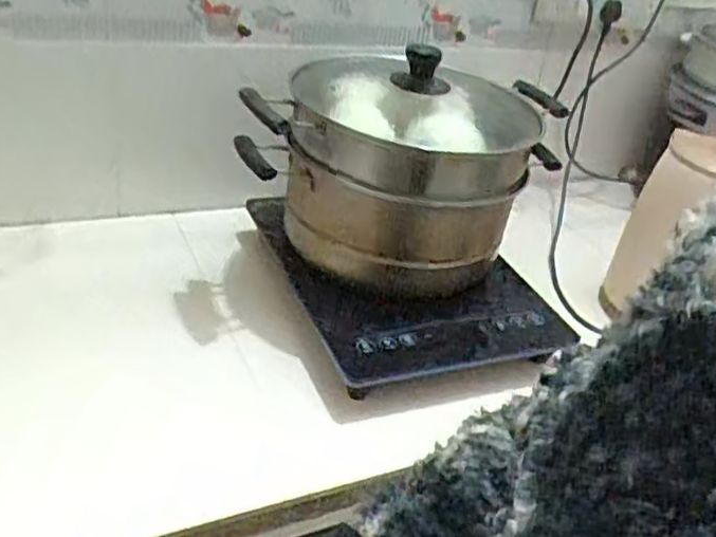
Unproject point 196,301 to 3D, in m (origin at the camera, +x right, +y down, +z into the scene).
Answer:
(-0.191, 0.039, 0.887)

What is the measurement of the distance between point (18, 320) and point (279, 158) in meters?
0.364

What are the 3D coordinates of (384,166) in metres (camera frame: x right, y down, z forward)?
(0.028, -0.108, 0.782)

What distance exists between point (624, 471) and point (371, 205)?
64.5 cm

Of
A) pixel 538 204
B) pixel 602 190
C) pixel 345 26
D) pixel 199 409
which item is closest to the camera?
pixel 199 409

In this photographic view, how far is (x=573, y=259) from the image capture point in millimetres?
1088

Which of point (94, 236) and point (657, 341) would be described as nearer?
point (657, 341)

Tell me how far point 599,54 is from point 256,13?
1.837ft

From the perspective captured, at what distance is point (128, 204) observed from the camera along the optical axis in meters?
1.057

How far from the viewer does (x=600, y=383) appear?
15.4 cm

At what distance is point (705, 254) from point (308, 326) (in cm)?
69.1

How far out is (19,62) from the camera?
0.932 meters

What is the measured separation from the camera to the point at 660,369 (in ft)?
0.476

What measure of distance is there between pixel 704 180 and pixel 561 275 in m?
0.272

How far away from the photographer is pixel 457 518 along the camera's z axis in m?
0.298

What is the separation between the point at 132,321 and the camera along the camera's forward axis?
941 millimetres

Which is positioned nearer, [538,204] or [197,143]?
[197,143]

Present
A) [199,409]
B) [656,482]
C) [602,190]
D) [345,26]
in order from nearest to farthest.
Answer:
[656,482] < [199,409] < [345,26] < [602,190]

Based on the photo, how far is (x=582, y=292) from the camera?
110.7 cm

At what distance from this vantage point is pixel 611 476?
0.467ft

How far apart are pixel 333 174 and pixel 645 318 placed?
0.658m

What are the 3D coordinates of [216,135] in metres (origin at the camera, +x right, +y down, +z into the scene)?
(-0.193, -0.181, 1.022)

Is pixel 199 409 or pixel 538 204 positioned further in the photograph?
pixel 538 204
